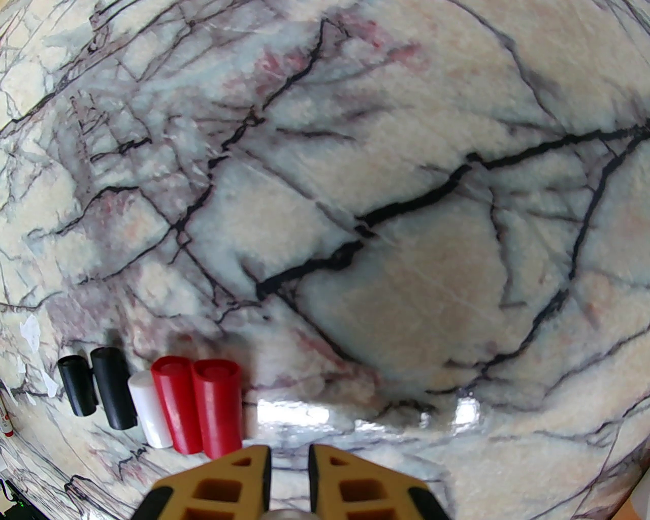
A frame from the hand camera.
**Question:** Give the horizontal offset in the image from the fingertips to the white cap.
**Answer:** left: 58 mm

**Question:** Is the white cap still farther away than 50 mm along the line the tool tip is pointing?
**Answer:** nope

